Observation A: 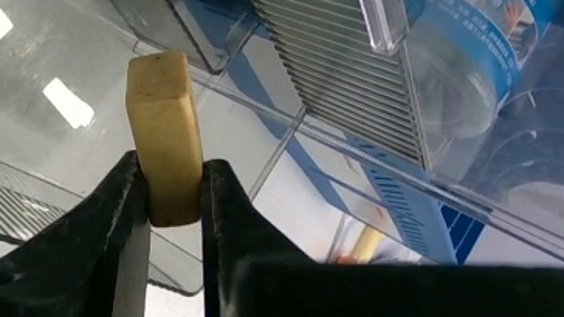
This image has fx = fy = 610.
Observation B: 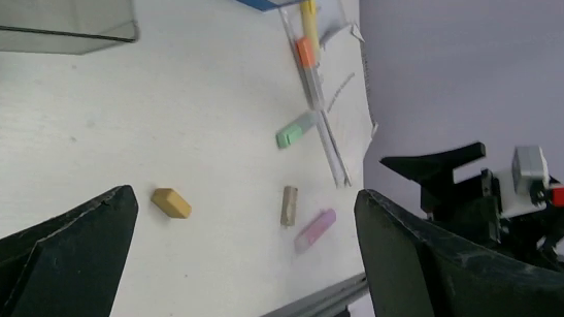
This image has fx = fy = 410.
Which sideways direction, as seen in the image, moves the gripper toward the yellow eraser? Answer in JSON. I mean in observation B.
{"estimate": "left"}
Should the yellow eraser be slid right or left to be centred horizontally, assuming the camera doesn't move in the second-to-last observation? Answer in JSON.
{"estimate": "right"}
